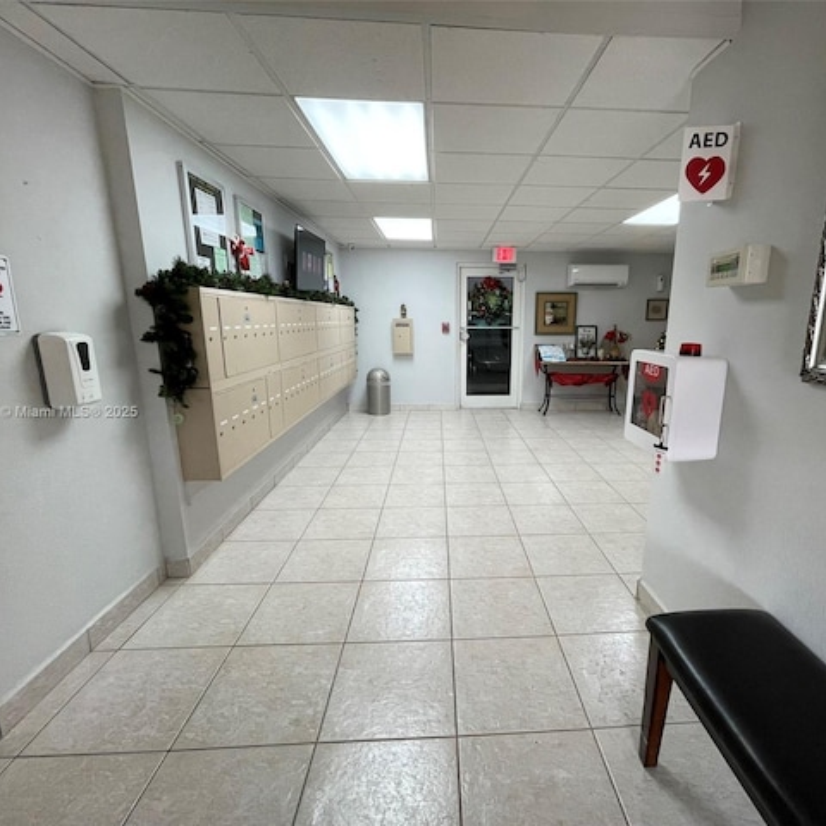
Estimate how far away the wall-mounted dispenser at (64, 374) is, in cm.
163.4
